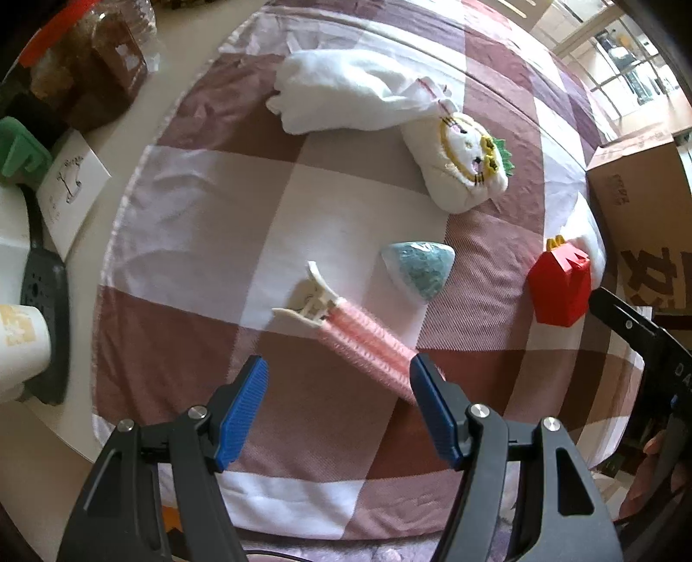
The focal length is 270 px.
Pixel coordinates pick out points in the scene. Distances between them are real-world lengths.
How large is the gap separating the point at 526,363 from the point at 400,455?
124 millimetres

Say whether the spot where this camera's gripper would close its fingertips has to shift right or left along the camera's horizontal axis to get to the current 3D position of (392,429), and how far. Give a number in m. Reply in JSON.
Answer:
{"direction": "right", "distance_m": 0.034}

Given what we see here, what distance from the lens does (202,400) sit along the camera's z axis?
0.131m

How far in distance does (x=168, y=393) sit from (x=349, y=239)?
0.141 m

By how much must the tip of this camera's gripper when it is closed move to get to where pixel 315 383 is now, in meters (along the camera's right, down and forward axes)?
(-0.013, 0.016, 0.012)

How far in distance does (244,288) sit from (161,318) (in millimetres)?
54

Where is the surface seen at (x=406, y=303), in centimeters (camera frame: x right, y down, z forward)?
(3.9, 0.7, 15.2)

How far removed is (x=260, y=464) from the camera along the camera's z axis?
136 mm

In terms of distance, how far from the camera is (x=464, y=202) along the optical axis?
0.134 metres

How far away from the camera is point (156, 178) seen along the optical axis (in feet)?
0.410

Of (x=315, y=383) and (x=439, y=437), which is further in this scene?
(x=315, y=383)

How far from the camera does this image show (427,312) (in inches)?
6.06

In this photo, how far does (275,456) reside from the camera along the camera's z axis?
13.8 centimetres

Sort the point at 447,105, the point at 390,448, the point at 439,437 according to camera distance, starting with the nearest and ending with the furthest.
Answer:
the point at 439,437, the point at 447,105, the point at 390,448

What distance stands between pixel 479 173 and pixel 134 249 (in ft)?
0.685

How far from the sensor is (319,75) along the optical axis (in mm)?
106

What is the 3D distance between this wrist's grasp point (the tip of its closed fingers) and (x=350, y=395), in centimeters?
3.1

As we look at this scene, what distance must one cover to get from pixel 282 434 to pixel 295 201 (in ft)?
0.443

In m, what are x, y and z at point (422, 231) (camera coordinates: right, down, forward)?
(0.050, -0.037, 0.152)

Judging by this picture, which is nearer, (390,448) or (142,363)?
(142,363)

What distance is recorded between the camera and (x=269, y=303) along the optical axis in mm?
138

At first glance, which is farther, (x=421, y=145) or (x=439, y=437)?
(x=421, y=145)

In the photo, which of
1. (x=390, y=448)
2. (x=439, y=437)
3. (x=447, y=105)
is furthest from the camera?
(x=390, y=448)

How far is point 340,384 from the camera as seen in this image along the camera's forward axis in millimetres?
145

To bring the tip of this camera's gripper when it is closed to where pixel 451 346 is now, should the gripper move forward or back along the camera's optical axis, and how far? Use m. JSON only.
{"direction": "forward", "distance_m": 0.026}

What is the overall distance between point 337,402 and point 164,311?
113mm

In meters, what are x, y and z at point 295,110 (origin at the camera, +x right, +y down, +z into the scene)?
(-0.023, -0.096, 0.115)
